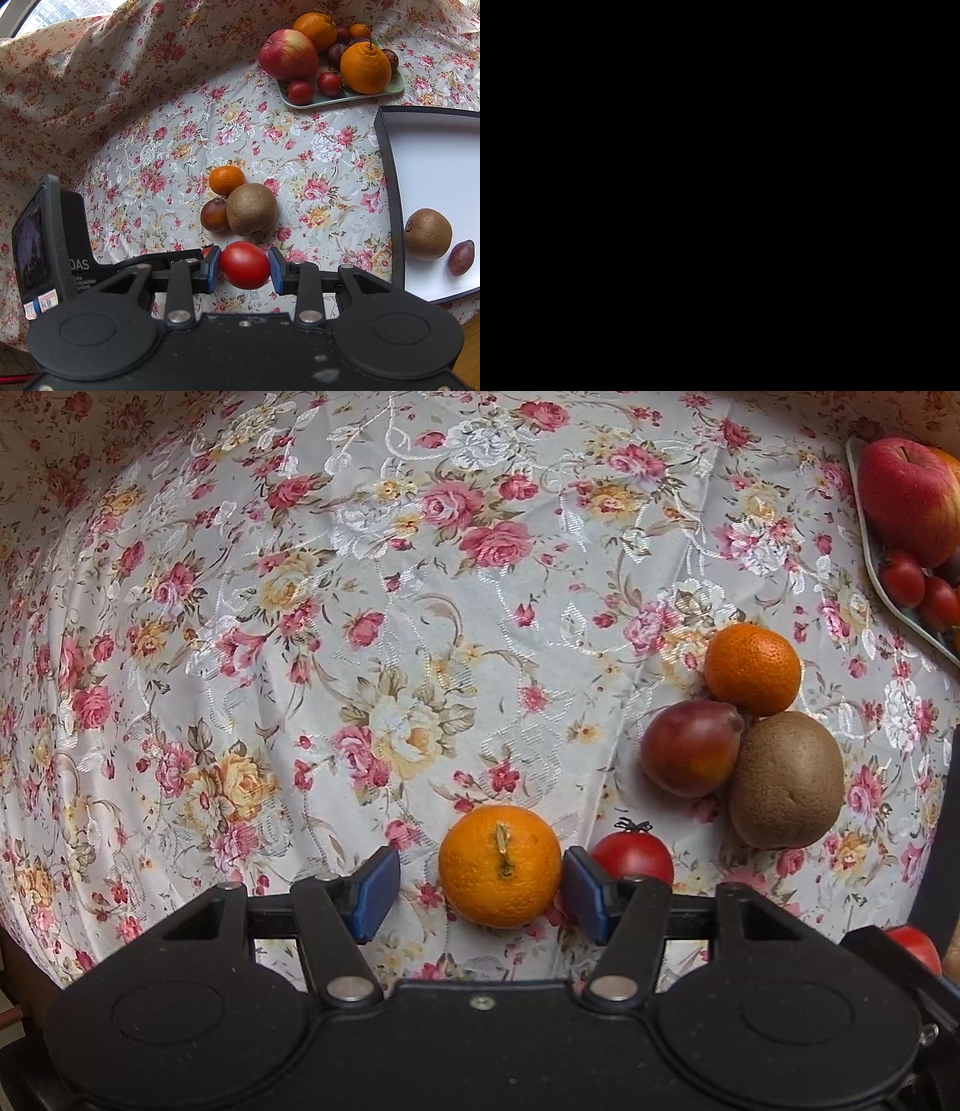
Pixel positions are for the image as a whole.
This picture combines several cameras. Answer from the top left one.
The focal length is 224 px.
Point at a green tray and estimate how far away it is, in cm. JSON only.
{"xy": [336, 101], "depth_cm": 24.6}
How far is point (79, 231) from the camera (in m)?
0.10
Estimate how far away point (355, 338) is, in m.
0.04
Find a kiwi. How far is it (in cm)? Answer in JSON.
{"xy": [428, 234], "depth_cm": 15.3}
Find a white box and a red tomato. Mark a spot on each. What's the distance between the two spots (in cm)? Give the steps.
White box: pixel (432, 168), depth ~ 19.7 cm
Red tomato: pixel (246, 264), depth ~ 11.7 cm
Difference in the image plane ~ 23.3 cm
Depth difference = 19.7 - 11.7 = 8.0 cm
Straight-line distance = sqrt(difference in the image plane**2 + depth difference**2) = sqrt(23.3**2 + 8.0**2) = 24.6 cm
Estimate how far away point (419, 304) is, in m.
0.05
